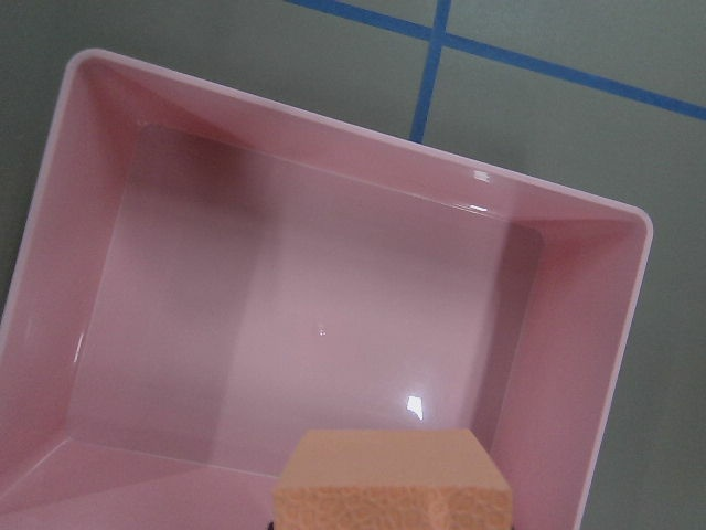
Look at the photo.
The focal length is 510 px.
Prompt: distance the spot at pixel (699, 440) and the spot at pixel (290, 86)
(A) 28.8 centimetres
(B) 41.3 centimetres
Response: B

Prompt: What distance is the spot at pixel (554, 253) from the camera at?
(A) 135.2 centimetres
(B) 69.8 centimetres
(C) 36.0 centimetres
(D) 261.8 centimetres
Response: C

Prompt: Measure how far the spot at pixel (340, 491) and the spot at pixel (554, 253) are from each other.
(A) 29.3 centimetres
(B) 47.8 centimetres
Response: A

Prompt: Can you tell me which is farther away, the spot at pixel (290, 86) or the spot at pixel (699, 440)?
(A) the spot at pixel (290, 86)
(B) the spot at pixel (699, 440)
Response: B

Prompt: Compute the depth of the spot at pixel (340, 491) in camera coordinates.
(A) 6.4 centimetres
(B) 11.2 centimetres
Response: B

